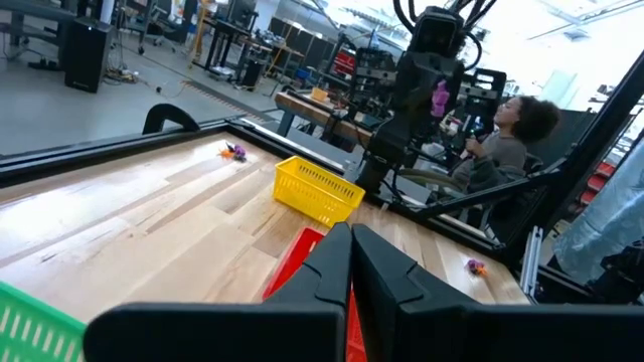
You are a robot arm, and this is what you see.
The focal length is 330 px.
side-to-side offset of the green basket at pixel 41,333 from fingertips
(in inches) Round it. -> left by 7
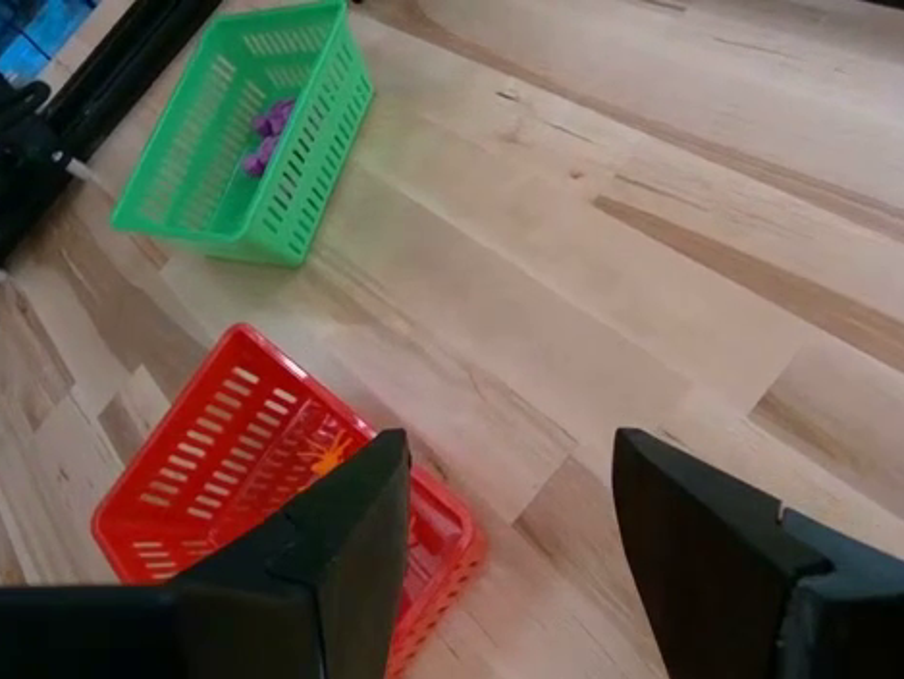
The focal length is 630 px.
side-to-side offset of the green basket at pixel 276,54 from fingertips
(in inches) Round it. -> left by 5
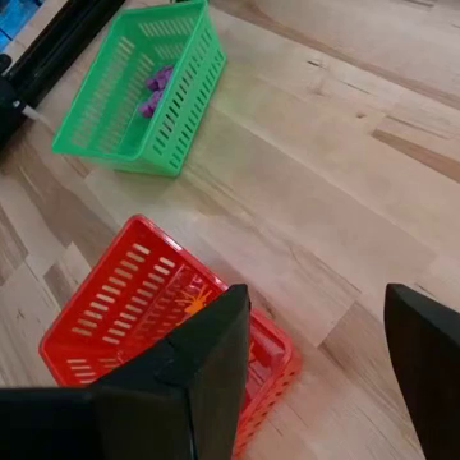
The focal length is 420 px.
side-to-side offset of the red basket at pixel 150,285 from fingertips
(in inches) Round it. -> left by 4
